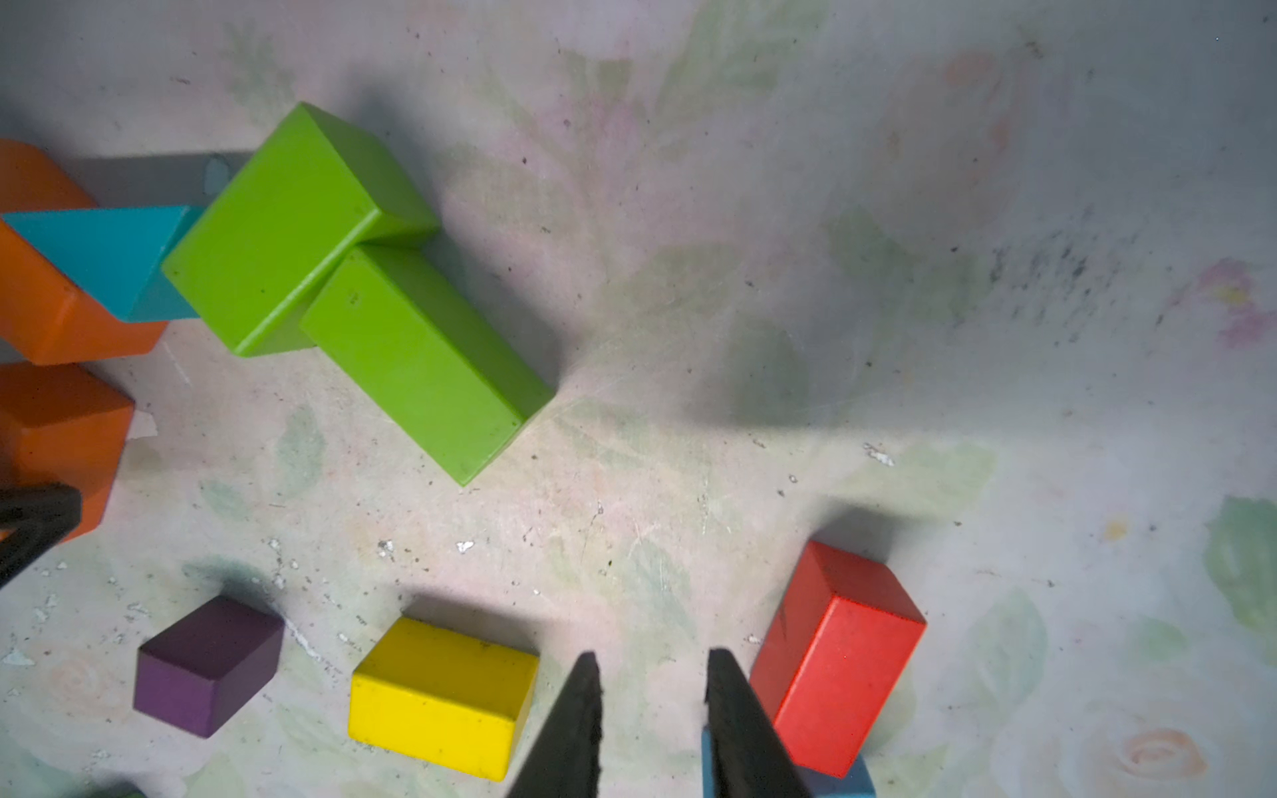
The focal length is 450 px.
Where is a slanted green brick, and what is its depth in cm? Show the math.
Location: (392, 322)
Edges: (376, 402), (470, 305)
Span in the image = sqrt((470 - 376)^2 + (402 - 305)^2) = 135 px
Physical span: about 3.8 cm
Depth = focal length * physical span / span in the image = 450 * 3.8 / 135 = 12.7 cm
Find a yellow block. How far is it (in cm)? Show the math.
Location: (441, 688)
Edges: (355, 671), (524, 721)
Span in the image = sqrt((524 - 355)^2 + (721 - 671)^2) = 176 px
Physical span: about 6.0 cm
Depth = focal length * physical span / span in the image = 450 * 6.0 / 176 = 15.3 cm
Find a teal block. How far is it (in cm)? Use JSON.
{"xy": [108, 247], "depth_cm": 12.1}
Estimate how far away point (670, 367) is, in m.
0.147
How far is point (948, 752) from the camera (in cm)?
17.5
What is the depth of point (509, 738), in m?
0.155
